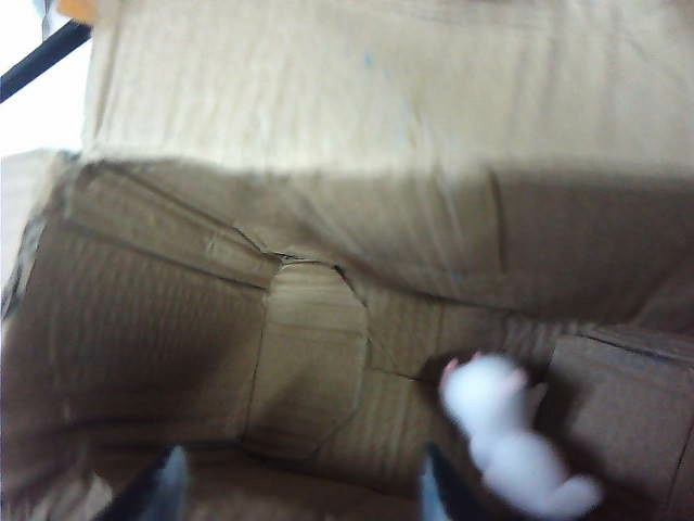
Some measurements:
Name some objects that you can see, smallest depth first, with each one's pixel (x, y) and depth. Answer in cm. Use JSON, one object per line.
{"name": "brown cardboard box", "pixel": [275, 227], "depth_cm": 18.2}
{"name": "white cat toy", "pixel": [487, 397], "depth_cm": 19.5}

